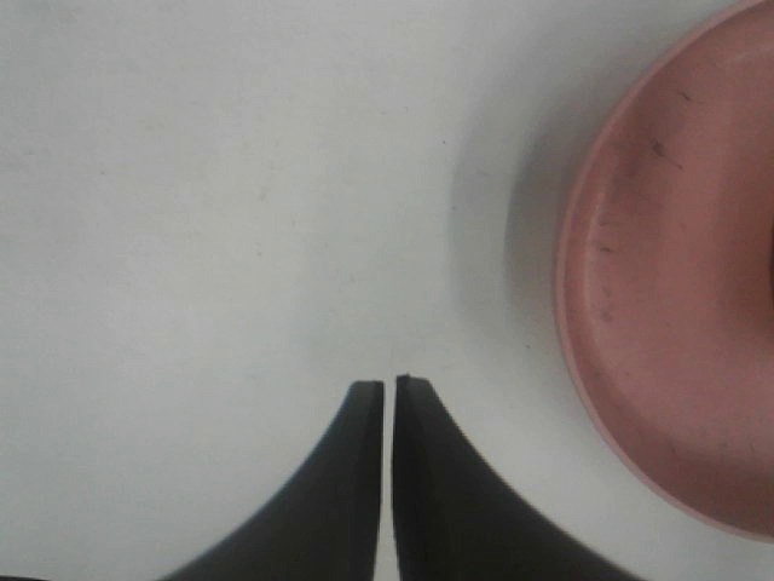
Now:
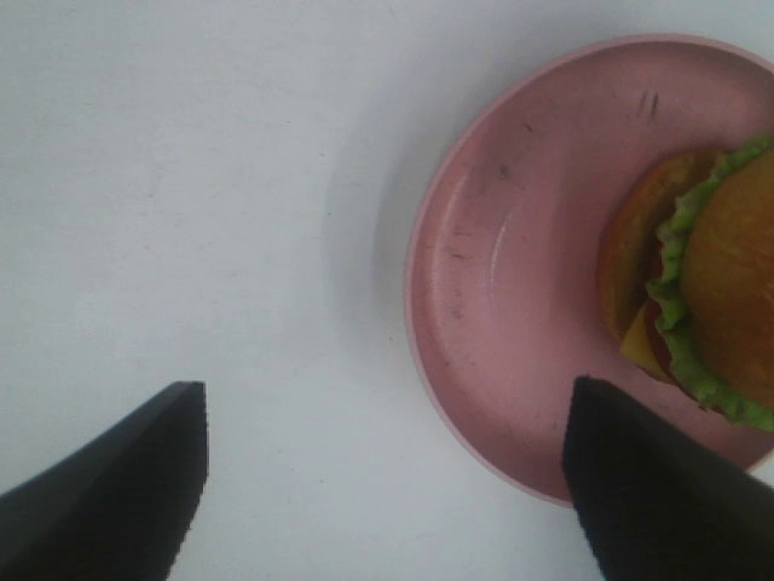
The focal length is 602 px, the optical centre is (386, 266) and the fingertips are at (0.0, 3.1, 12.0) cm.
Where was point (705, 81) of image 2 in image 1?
out of view
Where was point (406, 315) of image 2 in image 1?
[558, 322]
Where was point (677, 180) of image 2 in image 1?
out of view
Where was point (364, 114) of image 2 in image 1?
[491, 93]
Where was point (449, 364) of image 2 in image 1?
[600, 375]
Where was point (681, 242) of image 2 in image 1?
out of view
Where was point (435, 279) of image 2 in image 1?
[585, 279]
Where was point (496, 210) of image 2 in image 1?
[649, 194]
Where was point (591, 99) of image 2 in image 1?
[762, 58]
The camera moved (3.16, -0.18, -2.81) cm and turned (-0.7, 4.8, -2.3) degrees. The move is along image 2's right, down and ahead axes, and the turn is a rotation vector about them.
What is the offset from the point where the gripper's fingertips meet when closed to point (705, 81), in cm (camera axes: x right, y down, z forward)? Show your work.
Match in image 1: out of view, so can't triangulate
Estimated depth ≈ 25.5 cm
Right of the camera ≈ 13.3 cm
Down from the camera ≈ -7.7 cm
Offset = (right, down, depth) - fingertips = (13.3, -7.7, 25.5) - (0.0, 3.1, 12.0) = (13.3, -10.8, 13.5) cm
Is that point where the fingertips would close? no
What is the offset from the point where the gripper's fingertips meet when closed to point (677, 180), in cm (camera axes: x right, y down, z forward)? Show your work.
Match in image 1: out of view, so can't triangulate
Estimated depth ≈ 25.3 cm
Right of the camera = (x - centre x) × depth / focal length = (677 - 386) × 25.3 / 602 = 12.2 cm
Down from the camera = (y - centre y) × depth / focal length = (180 - 266) × 25.3 / 602 = -3.6 cm
Offset = (right, down, depth) - fingertips = (12.2, -3.6, 25.3) - (0.0, 3.1, 12.0) = (12.2, -6.7, 13.3) cm
Is that point where the fingertips would close? no
